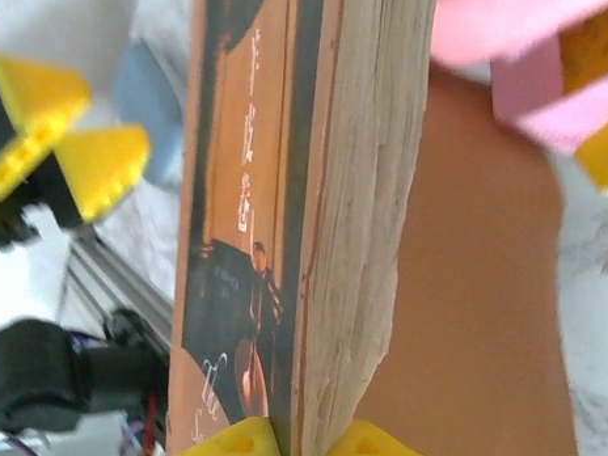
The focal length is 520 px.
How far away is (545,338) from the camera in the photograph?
0.20 metres

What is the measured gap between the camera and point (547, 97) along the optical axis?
0.20 m

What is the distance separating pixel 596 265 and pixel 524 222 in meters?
0.03

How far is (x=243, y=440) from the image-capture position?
3.16 inches

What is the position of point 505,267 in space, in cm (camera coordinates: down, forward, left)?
(1.5, 19.4, -7.6)

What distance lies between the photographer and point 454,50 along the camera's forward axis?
0.603 ft

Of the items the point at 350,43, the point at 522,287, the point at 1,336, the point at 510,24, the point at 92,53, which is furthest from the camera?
the point at 92,53

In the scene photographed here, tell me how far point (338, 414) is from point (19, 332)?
40.3 cm

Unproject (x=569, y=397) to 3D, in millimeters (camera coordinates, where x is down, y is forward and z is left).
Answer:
(65, 196, -102)

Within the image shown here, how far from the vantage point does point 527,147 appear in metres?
0.22

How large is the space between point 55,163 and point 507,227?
0.26 metres

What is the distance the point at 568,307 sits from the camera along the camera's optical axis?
210 mm

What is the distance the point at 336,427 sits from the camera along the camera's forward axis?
7.9cm

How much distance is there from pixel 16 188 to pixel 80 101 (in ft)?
0.31

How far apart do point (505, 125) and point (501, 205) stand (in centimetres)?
3.6

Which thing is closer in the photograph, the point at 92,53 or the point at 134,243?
the point at 134,243

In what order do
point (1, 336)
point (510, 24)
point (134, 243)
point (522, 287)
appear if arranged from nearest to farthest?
1. point (510, 24)
2. point (522, 287)
3. point (1, 336)
4. point (134, 243)

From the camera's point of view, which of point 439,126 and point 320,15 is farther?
point 439,126

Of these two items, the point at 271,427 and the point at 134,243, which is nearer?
the point at 271,427

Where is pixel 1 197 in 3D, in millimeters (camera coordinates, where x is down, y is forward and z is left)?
(-16, 266, 158)

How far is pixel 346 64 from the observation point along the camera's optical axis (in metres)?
0.07

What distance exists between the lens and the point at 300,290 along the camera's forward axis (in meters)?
0.07

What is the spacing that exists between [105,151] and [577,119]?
25.0 cm
